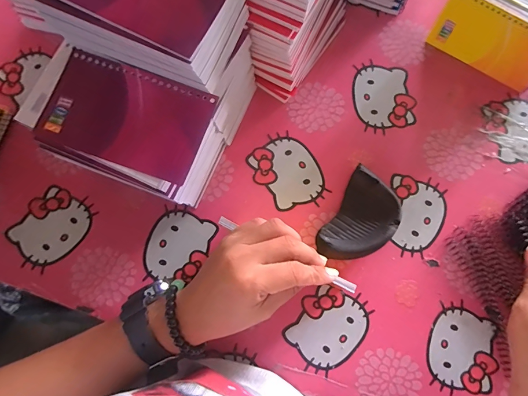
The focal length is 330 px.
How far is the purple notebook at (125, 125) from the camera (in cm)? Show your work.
Edge pixels: (51, 95), (201, 143)
Actual size parallel to the image plane ≈ 12.7 cm
Apparent size = √((201 − 51)² + (143 − 95)²) = 157 px
Distance from the camera = focal length × actual size / apparent size = 330 × 12.7 / 157 = 26.7 cm
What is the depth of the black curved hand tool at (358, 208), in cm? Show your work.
Edge pixels: (377, 177), (329, 258)
Actual size parallel to the image plane ≈ 10.2 cm
Apparent size = √((377 − 329)² + (258 − 177)²) = 94 px
Distance from the camera = focal length × actual size / apparent size = 330 × 10.2 / 94 = 35.8 cm
